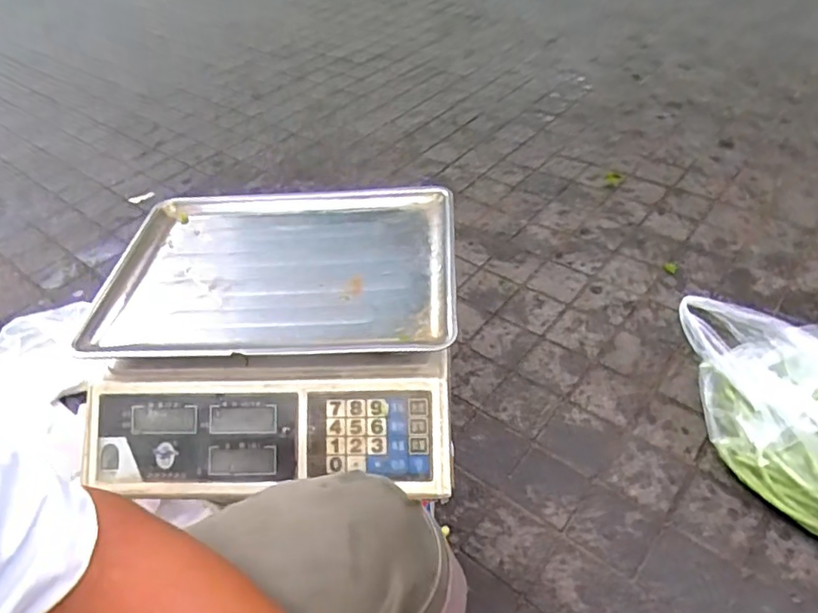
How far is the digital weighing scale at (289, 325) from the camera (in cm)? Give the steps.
Edge pixels: (72, 342), (453, 342)
Actual size ~ 37.2 cm
Size in pixels = 453 - 72 = 381 px
Focal length ~ 560 px
Distance from the camera = focal length * actual size / size in pixels = 560 * 37.2 / 381 = 54.7 cm
